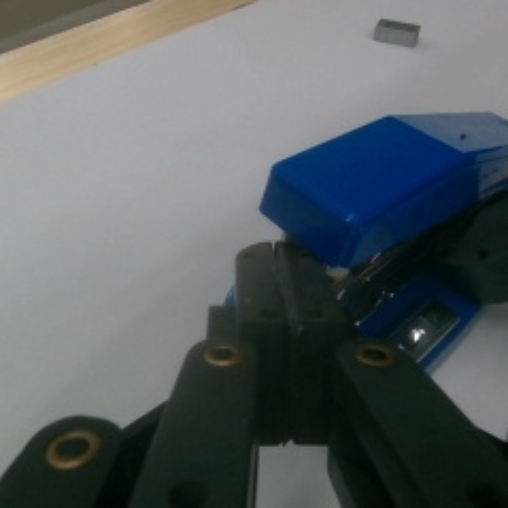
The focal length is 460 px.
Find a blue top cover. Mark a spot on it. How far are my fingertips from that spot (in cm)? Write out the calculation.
Where the fingertips would meet: pixel (267, 283), depth ≈ 11.4 cm
Blue top cover: pixel (360, 194), depth ≈ 8.8 cm
Ahead = object depth − fingertip depth = 8.8 − 11.4 = -2.6 cm
Right of the fingertips ≈ 1.6 cm
Down from the fingertips ≈ -1.9 cm
Total distance = √(ahead² + right² + down²) = √((-2.6)² + 1.6² + (-1.9)²) = 3.6 cm
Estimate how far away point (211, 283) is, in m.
0.16
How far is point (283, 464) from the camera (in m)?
0.12
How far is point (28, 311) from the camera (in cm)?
15.2
